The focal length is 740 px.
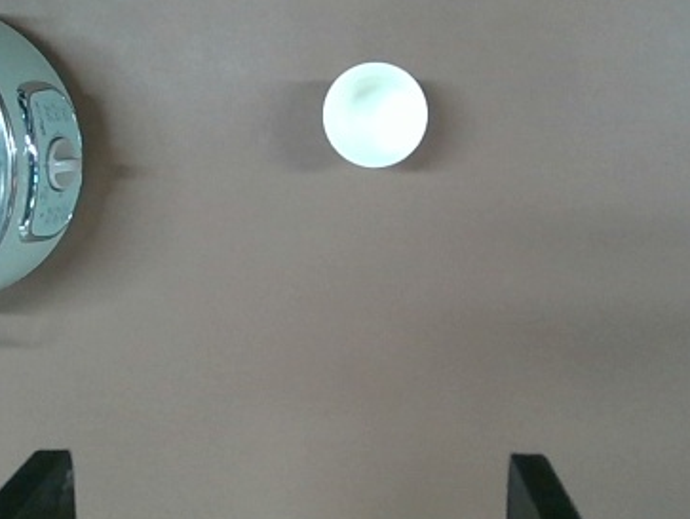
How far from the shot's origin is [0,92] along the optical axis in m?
0.507

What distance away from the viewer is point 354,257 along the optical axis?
645 millimetres

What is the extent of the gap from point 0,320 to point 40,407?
89mm

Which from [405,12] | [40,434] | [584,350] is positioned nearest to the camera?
[405,12]

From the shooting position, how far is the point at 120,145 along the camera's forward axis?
638 millimetres

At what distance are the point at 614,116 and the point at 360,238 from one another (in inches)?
9.34

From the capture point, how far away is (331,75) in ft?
2.025

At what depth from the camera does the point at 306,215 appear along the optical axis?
0.640 meters

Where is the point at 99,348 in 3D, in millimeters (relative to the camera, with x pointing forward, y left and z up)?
(673, 223, -81)

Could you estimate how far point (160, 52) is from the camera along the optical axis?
62.1 cm

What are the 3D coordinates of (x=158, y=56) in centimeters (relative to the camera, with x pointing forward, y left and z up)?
(62.2, 16.0, 17.5)

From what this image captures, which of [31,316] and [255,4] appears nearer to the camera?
[255,4]

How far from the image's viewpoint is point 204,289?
657 millimetres

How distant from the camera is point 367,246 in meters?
0.642

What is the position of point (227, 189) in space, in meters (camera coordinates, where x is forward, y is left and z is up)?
(0.640, 0.103, 0.062)

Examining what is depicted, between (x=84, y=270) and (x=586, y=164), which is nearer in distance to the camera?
(x=586, y=164)

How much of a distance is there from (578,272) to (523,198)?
8.0cm

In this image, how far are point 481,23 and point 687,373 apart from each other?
0.350 metres

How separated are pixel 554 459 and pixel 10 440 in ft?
1.641

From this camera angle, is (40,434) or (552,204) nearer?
(552,204)

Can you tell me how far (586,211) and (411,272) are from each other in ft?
0.516

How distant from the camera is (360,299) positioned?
651mm

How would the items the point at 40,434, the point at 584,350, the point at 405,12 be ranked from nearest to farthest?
the point at 405,12 → the point at 584,350 → the point at 40,434
